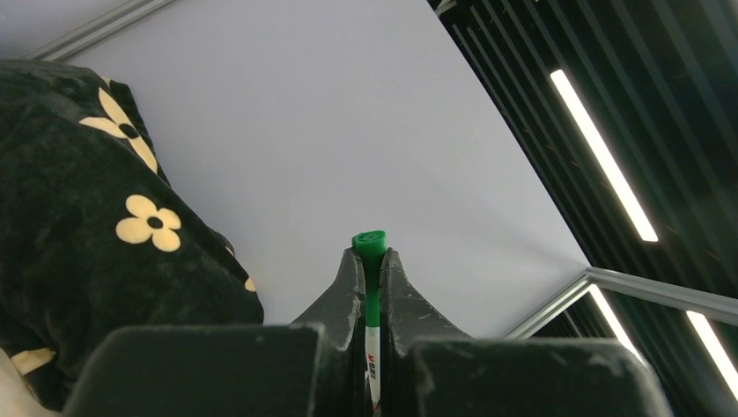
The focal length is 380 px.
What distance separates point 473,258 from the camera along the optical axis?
2.887 ft

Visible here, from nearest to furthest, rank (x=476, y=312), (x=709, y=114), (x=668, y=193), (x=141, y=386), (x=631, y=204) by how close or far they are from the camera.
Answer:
(x=141, y=386) → (x=476, y=312) → (x=709, y=114) → (x=668, y=193) → (x=631, y=204)

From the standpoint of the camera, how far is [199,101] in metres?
0.796

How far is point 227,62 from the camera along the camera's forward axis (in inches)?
31.57

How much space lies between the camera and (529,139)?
3159 millimetres

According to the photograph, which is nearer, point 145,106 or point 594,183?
point 145,106

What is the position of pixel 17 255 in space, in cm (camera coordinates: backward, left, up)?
(-51.7, 47.7, -6.4)

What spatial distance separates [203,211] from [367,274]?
76.8 centimetres

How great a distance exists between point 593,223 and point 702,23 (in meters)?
1.557

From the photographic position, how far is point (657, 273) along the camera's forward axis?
2569 mm

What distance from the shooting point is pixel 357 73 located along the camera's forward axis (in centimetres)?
83.8

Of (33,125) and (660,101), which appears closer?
(33,125)

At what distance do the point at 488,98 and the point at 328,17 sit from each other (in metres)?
0.404

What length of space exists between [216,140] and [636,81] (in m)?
2.318

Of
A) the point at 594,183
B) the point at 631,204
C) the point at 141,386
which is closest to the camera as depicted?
the point at 141,386

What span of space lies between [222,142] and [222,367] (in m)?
0.842

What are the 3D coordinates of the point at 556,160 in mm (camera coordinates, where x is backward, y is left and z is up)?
(-2978, -1482, 381)

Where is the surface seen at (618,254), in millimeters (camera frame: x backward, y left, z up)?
(-2816, -1881, -348)

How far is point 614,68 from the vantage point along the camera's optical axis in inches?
84.17

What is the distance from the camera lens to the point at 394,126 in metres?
0.850

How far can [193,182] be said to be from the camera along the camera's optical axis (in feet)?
2.620

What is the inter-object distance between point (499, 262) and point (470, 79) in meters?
0.431

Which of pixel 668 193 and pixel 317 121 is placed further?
pixel 668 193
